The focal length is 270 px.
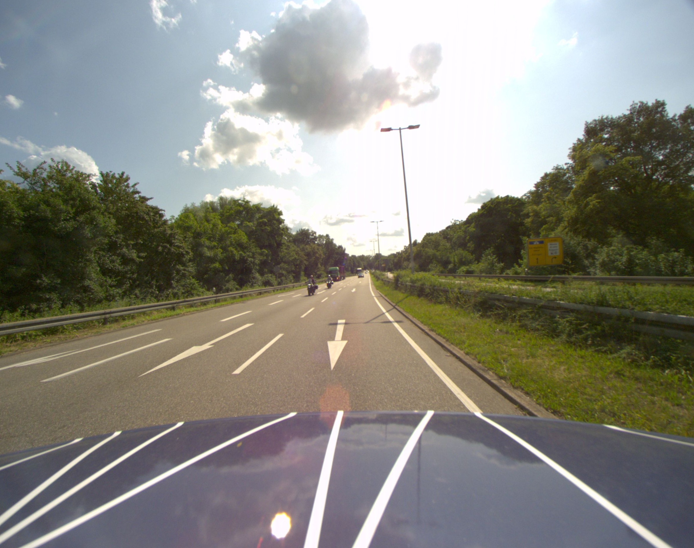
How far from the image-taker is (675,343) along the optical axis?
3.35 meters

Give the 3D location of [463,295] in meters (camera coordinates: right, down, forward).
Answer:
(3.86, 0.73, 8.93)

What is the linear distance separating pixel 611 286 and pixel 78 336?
2540cm

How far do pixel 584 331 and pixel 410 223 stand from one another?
12.6 meters

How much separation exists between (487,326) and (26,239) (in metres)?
16.1

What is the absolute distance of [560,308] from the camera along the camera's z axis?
504 cm

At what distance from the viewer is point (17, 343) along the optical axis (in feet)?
25.3

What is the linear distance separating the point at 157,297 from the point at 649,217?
131 ft

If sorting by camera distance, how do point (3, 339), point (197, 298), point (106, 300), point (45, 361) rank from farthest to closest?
point (197, 298), point (106, 300), point (3, 339), point (45, 361)

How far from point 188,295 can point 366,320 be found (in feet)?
50.3

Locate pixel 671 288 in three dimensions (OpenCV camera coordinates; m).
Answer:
(17.05, 0.77, 14.44)

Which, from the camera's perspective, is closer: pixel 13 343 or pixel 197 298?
pixel 13 343

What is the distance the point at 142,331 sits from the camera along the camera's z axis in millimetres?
9982

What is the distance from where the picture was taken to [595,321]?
4.29 m

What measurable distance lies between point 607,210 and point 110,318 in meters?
34.2

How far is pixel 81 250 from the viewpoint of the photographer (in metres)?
12.3

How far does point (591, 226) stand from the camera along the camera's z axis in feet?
78.8

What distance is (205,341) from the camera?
24.5ft

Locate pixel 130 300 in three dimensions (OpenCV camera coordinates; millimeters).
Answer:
(-12976, 1602, 15619)

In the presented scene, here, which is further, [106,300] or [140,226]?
[140,226]

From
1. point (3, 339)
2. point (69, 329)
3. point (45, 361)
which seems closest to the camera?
point (45, 361)

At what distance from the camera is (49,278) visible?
10.8m

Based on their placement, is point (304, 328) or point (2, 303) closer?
point (304, 328)
